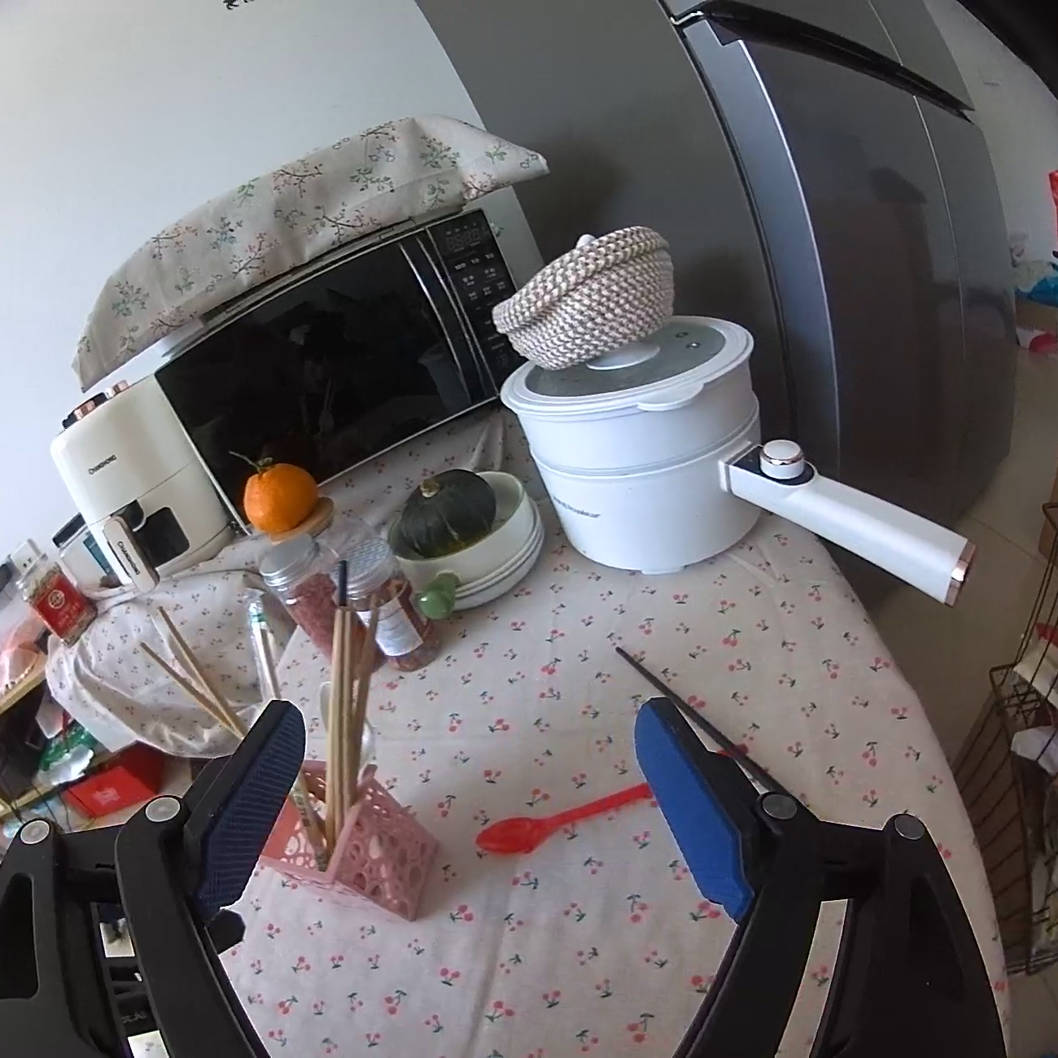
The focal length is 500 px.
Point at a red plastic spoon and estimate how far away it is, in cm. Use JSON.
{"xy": [558, 823], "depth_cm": 29.6}
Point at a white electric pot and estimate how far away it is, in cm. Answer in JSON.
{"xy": [640, 481], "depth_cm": 36.9}
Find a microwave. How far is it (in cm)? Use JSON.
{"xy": [323, 391], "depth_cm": 55.4}
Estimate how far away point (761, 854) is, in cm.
6.2
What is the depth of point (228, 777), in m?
0.080
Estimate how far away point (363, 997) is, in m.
0.231
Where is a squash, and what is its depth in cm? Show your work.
Location: (460, 521)
Edge pixels: (425, 479), (457, 553)
Apparent size = sqrt((457 - 425)^2 + (553 - 479)^2) = 81 px
True size: about 8.0 cm
Distance from the camera = focal length * true size / apparent size = 500 * 8.0 / 81 = 49.4 cm
